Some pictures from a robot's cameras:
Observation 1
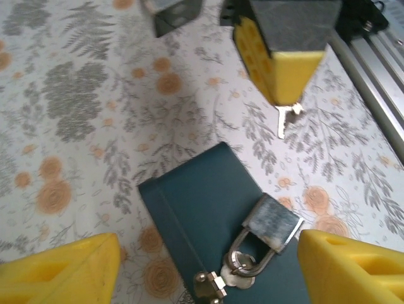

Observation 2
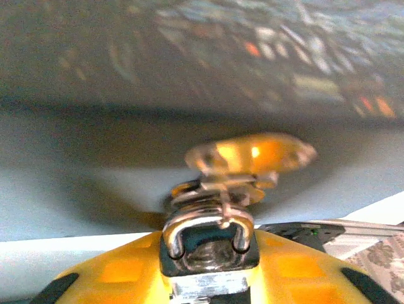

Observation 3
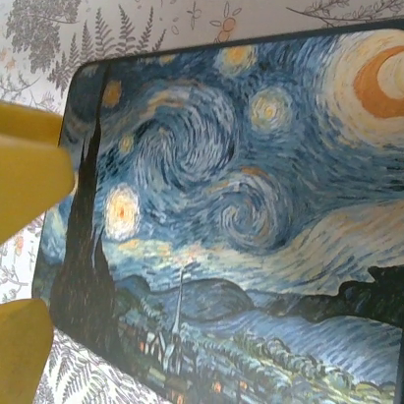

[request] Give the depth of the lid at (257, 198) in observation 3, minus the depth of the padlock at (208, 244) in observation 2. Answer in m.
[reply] 0.052 m
